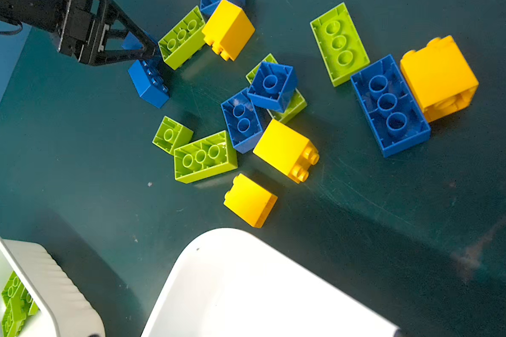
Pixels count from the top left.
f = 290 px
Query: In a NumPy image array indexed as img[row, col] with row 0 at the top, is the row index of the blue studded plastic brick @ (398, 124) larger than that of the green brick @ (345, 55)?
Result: yes
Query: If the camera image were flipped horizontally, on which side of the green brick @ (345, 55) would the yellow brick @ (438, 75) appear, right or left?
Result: left
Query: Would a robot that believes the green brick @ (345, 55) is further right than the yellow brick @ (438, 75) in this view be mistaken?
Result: yes
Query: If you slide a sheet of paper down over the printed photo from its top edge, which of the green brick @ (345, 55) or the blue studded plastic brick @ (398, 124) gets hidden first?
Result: the green brick
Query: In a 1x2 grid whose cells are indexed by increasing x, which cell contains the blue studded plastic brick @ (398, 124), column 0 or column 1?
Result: column 1
